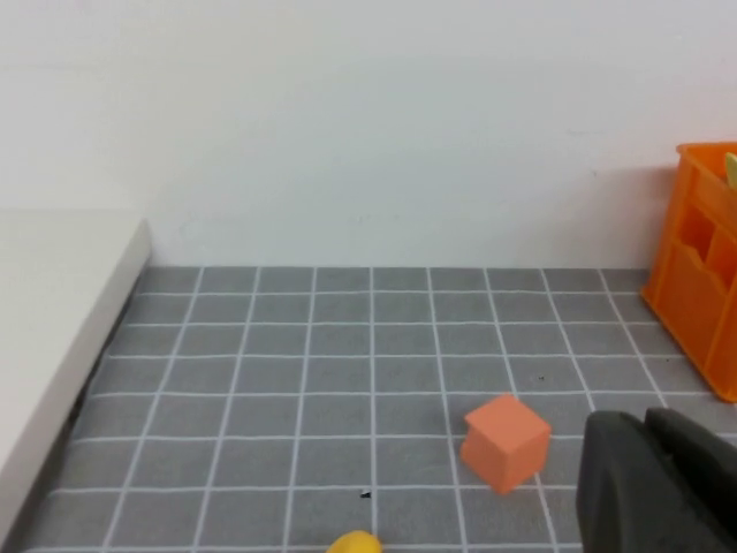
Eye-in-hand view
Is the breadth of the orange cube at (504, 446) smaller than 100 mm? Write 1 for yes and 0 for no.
1
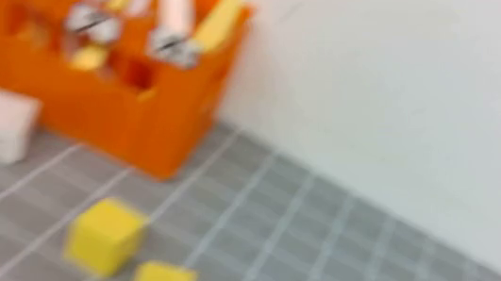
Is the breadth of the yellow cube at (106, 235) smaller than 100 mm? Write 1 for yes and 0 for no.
1
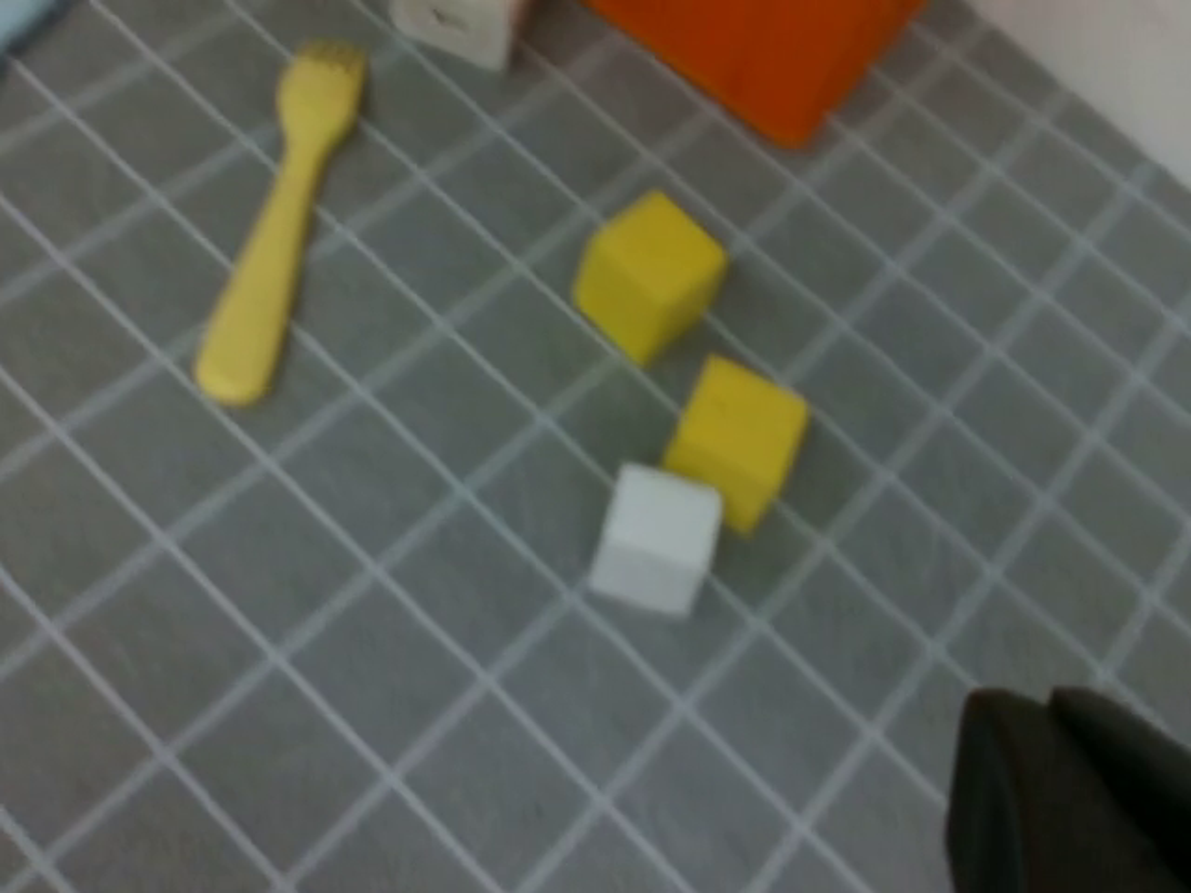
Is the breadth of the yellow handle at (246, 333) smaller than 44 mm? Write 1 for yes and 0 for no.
1
